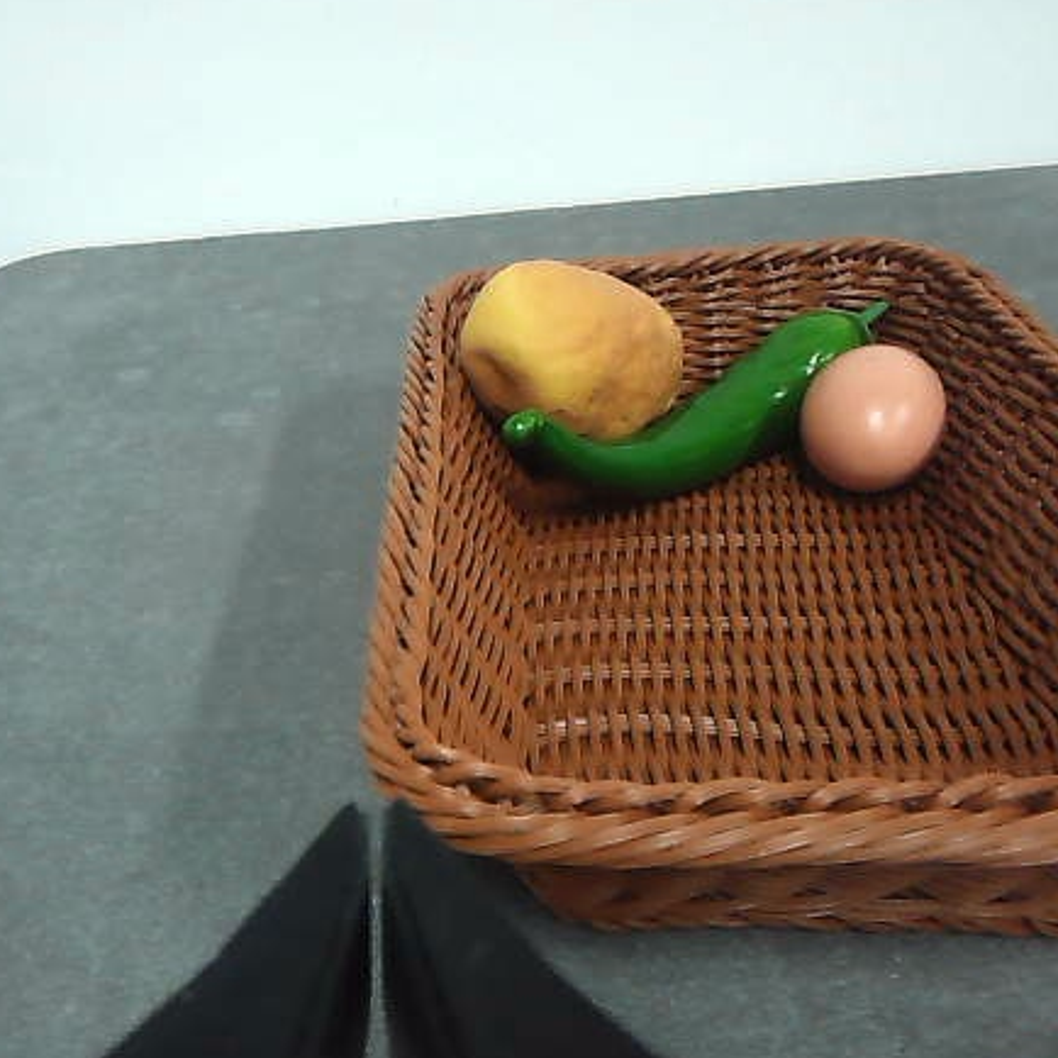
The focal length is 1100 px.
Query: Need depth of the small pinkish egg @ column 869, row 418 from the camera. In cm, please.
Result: 34.5 centimetres
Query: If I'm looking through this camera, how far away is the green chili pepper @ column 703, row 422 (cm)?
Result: 36.8 centimetres
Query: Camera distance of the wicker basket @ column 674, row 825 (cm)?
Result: 19.4 centimetres
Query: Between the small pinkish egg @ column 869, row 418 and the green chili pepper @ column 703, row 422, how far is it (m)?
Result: 0.050 metres
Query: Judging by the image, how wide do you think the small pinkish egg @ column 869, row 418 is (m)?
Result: 0.047 metres
